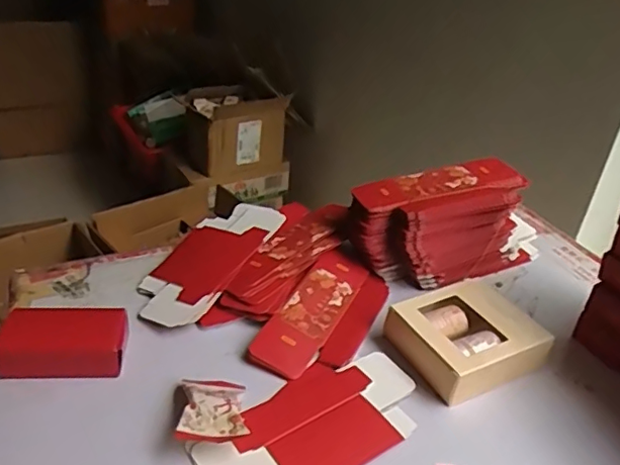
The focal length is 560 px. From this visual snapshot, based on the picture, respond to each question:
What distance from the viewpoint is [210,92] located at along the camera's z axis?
5.847 ft

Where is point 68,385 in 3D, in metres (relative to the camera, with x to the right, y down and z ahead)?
(-0.193, 0.122, 0.443)

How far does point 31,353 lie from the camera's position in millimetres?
434

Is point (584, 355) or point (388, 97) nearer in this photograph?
point (584, 355)

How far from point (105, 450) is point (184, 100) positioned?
1600mm

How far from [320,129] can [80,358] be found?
151.4cm

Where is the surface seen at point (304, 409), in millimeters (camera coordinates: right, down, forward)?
(-4, 137, 436)

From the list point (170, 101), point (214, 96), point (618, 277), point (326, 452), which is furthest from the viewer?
point (170, 101)

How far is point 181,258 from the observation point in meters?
0.577

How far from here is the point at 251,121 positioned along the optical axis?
5.472 feet

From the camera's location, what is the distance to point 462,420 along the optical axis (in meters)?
0.445

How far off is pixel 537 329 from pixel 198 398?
0.947ft

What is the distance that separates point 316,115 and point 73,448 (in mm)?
1552

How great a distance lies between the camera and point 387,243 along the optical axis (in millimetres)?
574

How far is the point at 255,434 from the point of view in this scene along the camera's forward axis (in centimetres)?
40.9

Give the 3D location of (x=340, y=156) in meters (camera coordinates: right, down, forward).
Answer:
(0.101, -0.257, 1.904)

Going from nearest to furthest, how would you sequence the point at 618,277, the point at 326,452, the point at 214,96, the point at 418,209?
the point at 326,452, the point at 618,277, the point at 418,209, the point at 214,96

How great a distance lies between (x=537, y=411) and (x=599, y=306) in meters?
0.118

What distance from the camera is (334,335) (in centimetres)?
50.5

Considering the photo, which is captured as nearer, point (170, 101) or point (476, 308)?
point (476, 308)

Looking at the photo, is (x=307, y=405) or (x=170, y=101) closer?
(x=307, y=405)

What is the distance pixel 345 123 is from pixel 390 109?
6.12 inches

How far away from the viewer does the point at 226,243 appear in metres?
0.584
